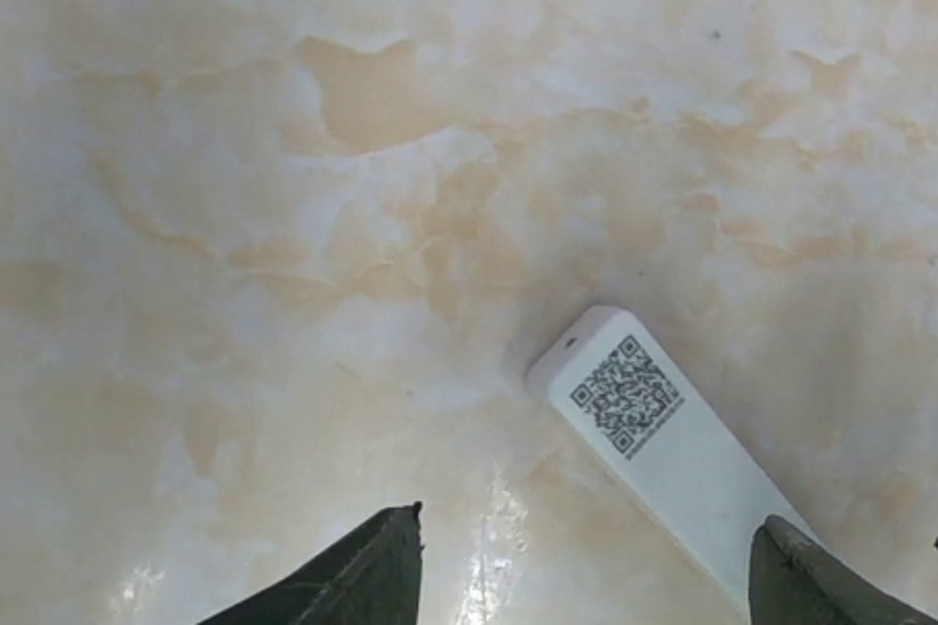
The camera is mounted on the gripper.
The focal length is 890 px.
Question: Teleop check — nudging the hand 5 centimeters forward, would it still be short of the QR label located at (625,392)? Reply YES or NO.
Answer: YES

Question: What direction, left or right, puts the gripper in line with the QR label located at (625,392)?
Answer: right

